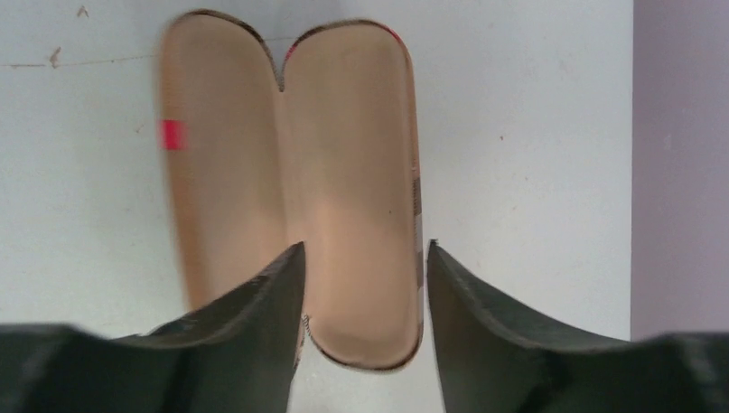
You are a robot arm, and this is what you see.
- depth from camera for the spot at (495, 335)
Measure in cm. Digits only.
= 7.0
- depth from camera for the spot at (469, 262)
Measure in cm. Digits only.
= 25.2
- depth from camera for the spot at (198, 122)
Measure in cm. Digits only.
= 14.9
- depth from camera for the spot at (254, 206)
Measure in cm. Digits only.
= 17.2
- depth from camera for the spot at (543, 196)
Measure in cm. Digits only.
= 27.5
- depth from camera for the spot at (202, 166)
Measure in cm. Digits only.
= 15.2
